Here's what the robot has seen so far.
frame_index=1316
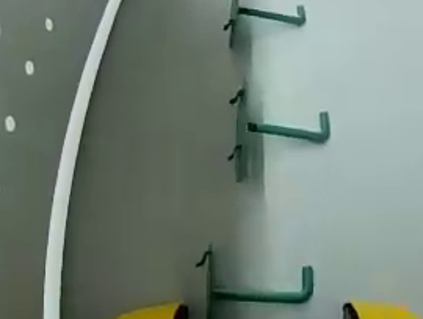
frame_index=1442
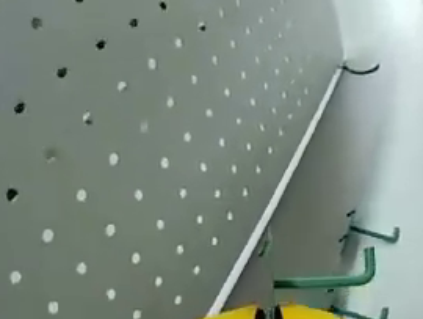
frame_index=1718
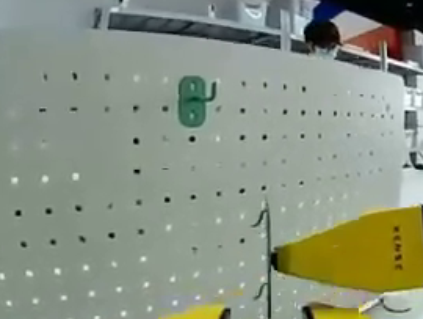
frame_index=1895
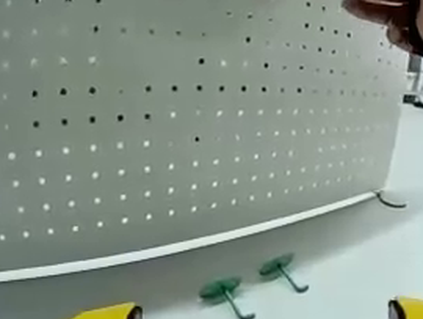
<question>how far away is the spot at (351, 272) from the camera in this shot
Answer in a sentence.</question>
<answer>That's 33.3 cm.</answer>
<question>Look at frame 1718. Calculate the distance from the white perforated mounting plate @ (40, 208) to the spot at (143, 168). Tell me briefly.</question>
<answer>Estimated: 9.4 cm.</answer>
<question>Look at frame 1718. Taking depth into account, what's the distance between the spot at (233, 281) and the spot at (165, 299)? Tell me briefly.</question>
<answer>~7.6 cm</answer>
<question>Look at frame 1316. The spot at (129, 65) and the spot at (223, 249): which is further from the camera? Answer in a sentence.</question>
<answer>It's the spot at (129, 65).</answer>
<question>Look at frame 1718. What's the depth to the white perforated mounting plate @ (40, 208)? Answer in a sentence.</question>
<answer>It's about 23.7 cm away.</answer>
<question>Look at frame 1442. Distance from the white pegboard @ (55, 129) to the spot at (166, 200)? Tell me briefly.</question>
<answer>Best guess: 8.3 cm.</answer>
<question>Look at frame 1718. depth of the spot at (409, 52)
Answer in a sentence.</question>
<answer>It's roughly 407.8 cm from the lens.</answer>
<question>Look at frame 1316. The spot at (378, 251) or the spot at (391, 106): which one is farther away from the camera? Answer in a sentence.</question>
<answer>The farther one is the spot at (391, 106).</answer>
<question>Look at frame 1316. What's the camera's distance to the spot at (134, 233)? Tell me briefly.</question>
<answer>Approximately 14.1 cm.</answer>
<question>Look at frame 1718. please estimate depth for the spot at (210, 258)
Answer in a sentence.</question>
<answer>It's about 31.2 cm away.</answer>
